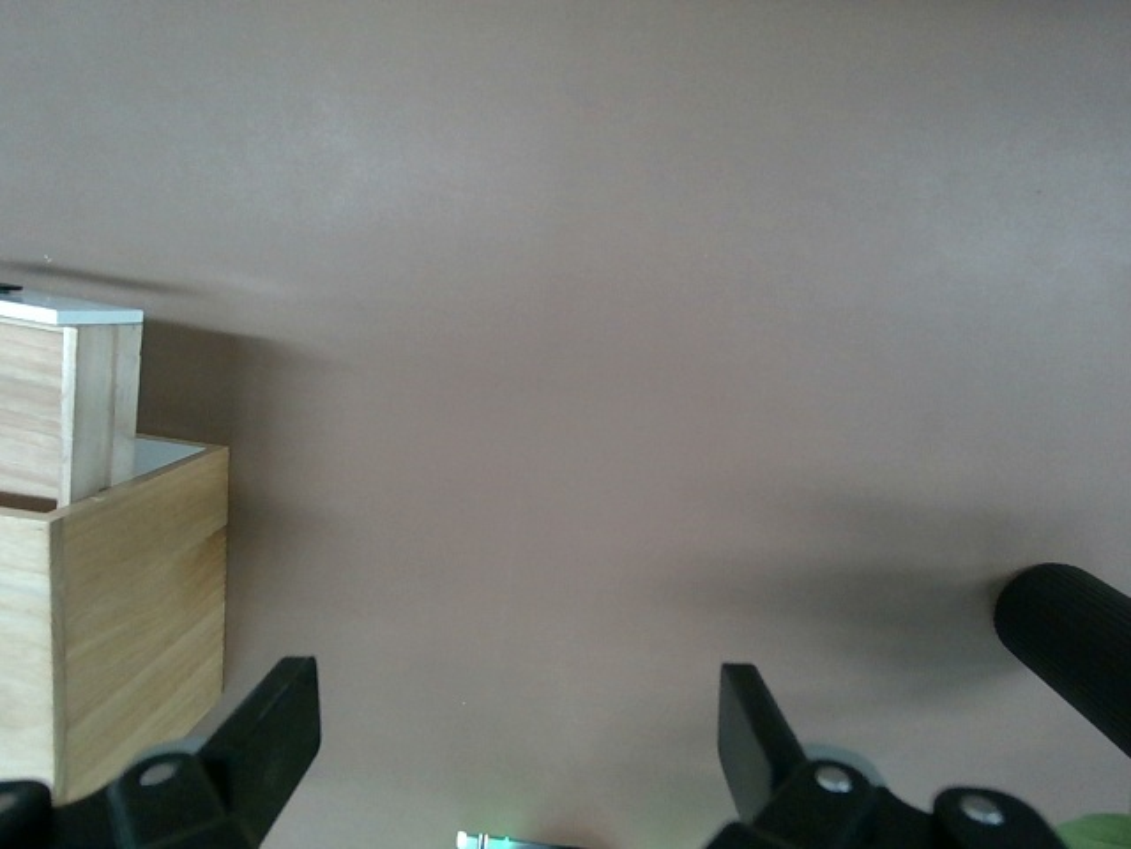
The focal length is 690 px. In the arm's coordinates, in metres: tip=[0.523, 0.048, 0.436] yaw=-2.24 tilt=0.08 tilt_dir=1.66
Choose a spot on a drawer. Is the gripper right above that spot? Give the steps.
Drawer: pixel (62, 398)
Where the gripper would land: (583, 409)
Error right in the image ≈ -0.319 m
Error up in the image ≈ 0.034 m
Image right, in the arm's axes = (cos(yaw), sin(yaw)) = (cos(-2.24), sin(-2.24)) = (-0.620, -0.784)
Image up, in the arm's axes = (-sin(yaw), cos(yaw)) = (0.784, -0.620)
Move = error right × image right + error up × image up = -0.319 × (-0.620, -0.784) + 0.034 × (0.784, -0.620) = (0.224, 0.229) m
Goal = tip + move = (0.523, 0.048) + (0.224, 0.229) = (0.747, 0.277) m
Length of the move = √(0.224² + 0.229²) = 0.320 m
Lined up (within 0.02 m)? 0.320 ≥ 0.02, so no
